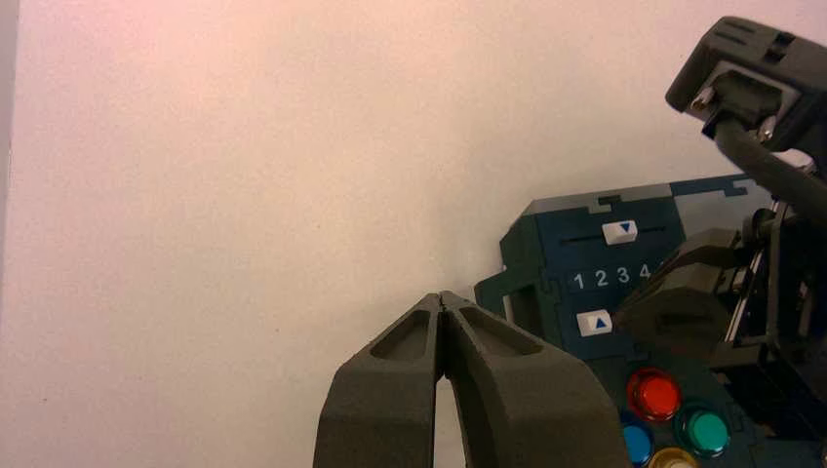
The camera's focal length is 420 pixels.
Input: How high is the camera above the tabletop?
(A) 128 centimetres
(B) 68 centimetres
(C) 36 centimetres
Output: C
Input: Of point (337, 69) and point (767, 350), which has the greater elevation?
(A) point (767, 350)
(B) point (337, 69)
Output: A
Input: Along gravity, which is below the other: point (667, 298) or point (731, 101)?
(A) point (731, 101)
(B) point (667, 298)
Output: B
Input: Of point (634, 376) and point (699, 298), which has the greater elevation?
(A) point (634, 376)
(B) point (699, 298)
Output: B
